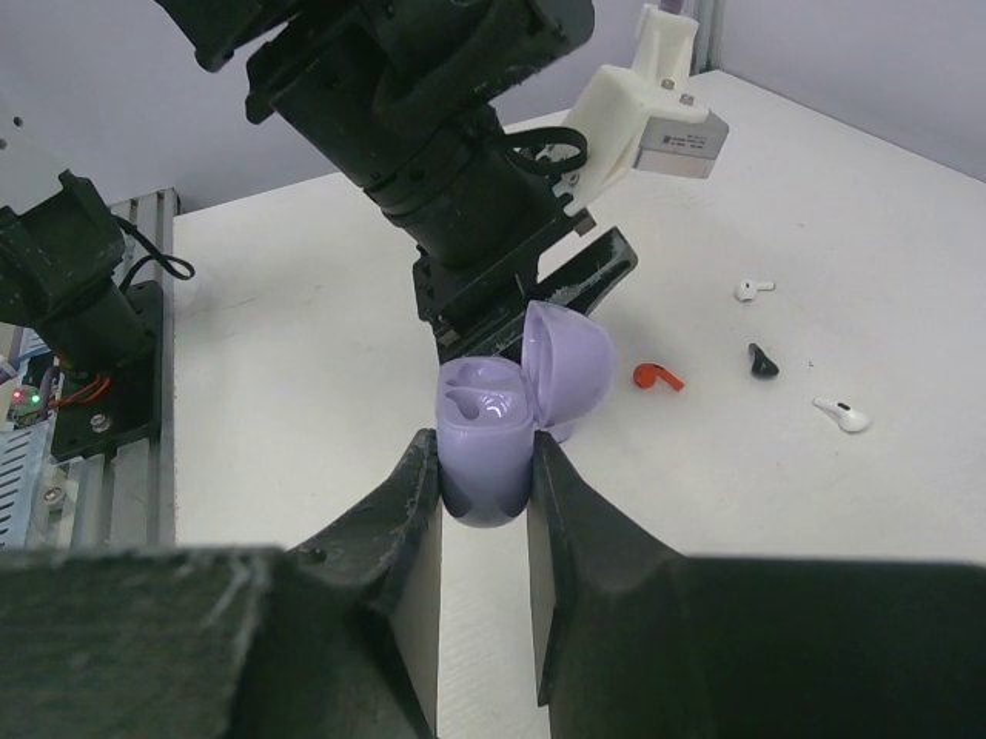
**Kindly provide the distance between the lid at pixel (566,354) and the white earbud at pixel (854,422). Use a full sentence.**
The lid at pixel (566,354) and the white earbud at pixel (854,422) are 307 mm apart.

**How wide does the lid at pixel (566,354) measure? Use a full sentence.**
The lid at pixel (566,354) has a width of 20 mm.

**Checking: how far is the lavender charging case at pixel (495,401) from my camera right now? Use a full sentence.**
The range from the camera to the lavender charging case at pixel (495,401) is 123 mm.

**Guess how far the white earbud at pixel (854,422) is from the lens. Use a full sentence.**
Measured from the camera, the white earbud at pixel (854,422) is 351 mm away.

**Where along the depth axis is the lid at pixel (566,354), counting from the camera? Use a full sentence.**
The camera sees the lid at pixel (566,354) at a depth of 118 mm.

